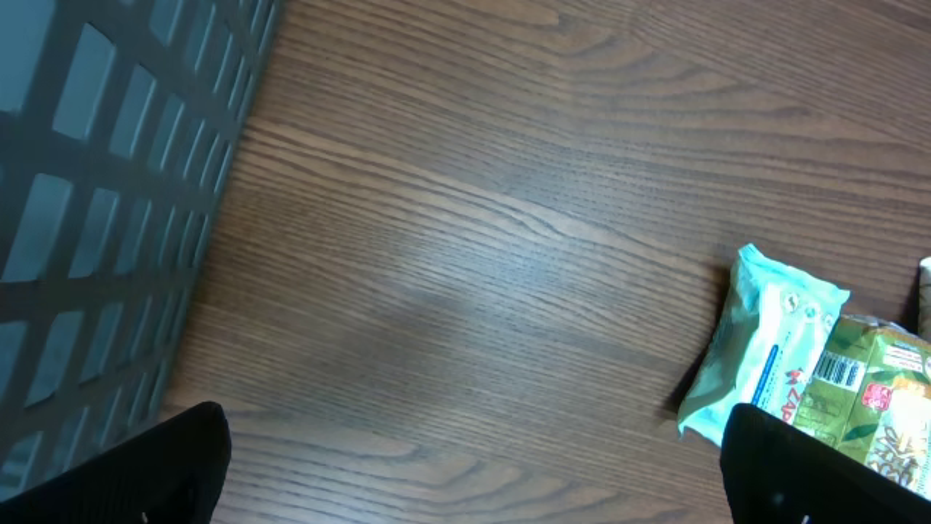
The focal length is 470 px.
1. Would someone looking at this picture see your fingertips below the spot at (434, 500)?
no
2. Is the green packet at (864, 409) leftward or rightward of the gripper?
right
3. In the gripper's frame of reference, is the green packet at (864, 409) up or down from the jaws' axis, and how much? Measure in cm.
down by 13.8 cm
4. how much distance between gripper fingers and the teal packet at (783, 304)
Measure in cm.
26.6 cm
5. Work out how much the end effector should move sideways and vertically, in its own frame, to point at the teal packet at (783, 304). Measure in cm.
right by 19.0 cm and down by 7.4 cm
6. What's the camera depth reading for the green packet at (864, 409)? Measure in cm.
29.1 cm
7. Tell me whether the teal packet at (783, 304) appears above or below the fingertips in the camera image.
above
